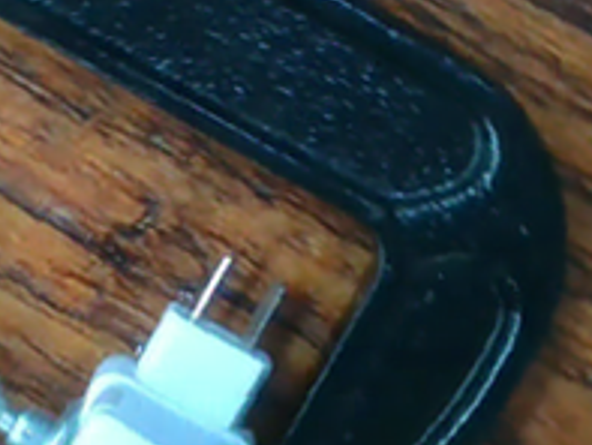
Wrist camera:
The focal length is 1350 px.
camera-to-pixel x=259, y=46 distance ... 12.2 inches.
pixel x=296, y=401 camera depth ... 13.1 inches.
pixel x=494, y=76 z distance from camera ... 12.9 inches.
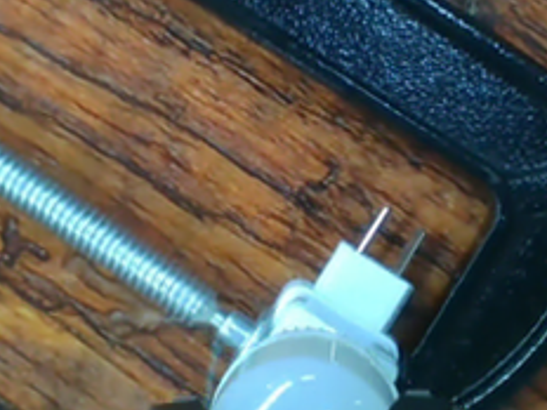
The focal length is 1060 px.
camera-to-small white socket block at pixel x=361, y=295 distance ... 13.6 inches.
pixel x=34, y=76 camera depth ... 14.3 inches.
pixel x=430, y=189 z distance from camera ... 14.2 inches.
